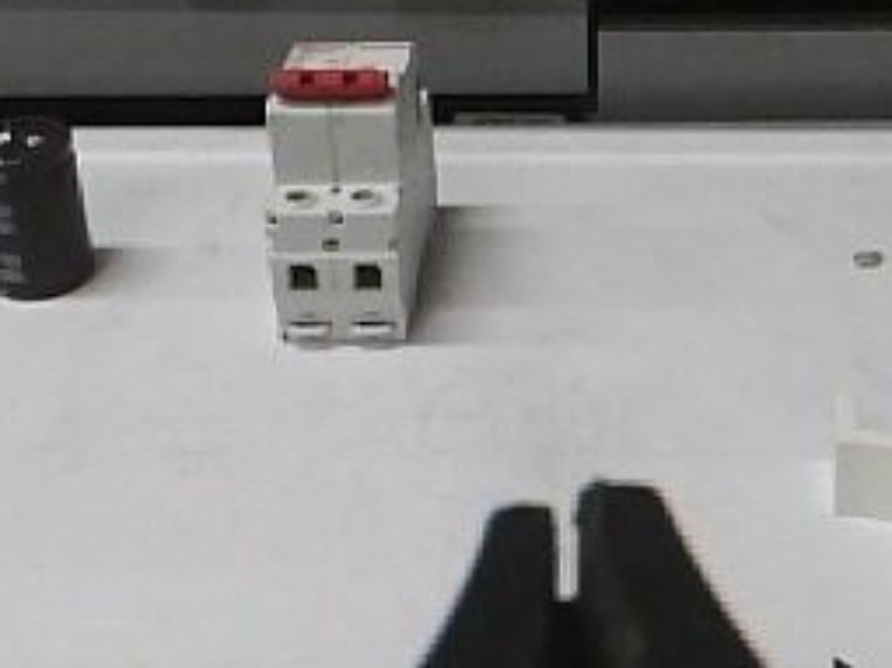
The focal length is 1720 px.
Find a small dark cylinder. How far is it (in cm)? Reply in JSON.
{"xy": [22, 173], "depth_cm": 48.3}
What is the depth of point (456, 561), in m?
0.393
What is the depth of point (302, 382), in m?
0.458
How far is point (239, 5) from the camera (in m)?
0.581
